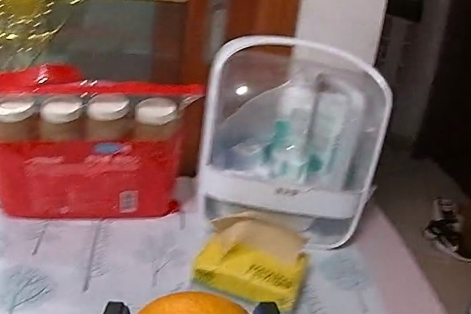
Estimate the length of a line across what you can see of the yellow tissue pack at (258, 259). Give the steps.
Physical size: about 12.9 cm
Edges: (207, 242), (304, 276)
Size in pixels = sqrt((304 - 207)^2 + (276 - 242)^2) = 103 px
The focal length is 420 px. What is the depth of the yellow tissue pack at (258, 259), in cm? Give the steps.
Depth = focal length * physical size / size in pixels = 420 * 12.9 / 103 = 52.6 cm
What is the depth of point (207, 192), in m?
0.587
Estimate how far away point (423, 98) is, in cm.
280.3
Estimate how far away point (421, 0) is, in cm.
242.2
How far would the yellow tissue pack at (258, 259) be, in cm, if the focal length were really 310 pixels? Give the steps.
Depth = focal length * physical size / size in pixels = 310 * 12.9 / 103 = 38.8 cm
